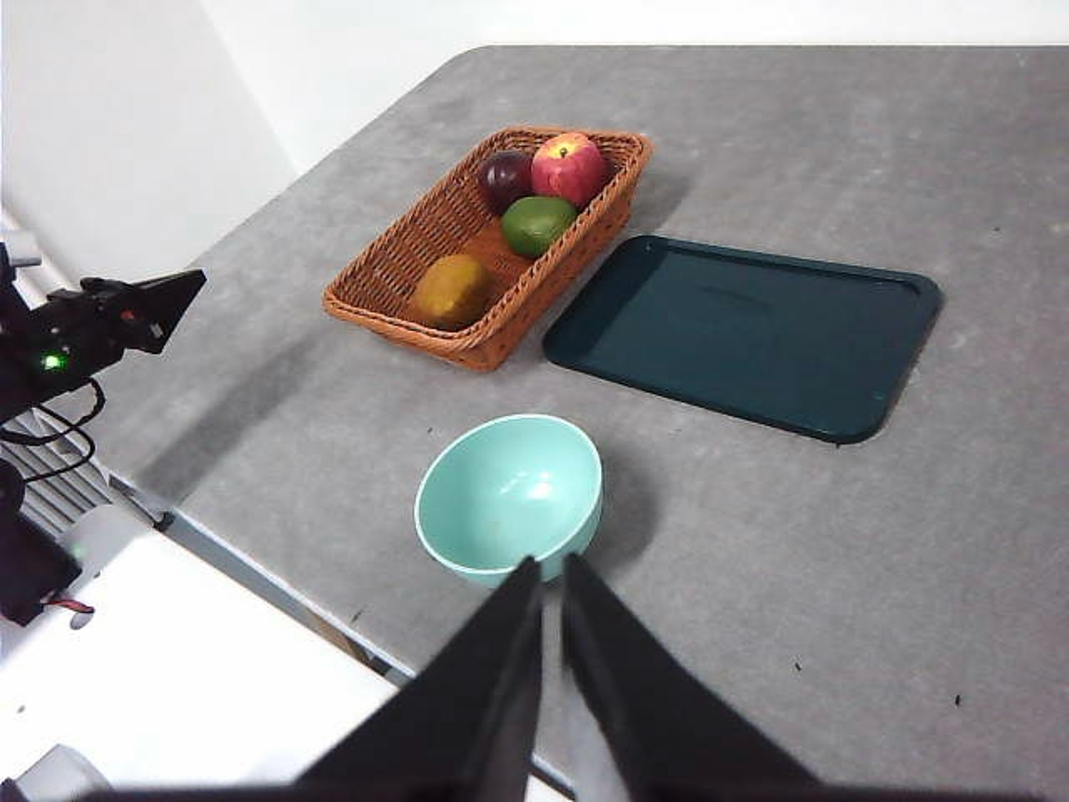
length the dark tray please

26.6 cm

How far does the dark tray at (804, 346) sit from the red apple at (570, 167)?

26.7 cm

Say which is nearer to the lens: the bowl or the wicker basket.

the bowl

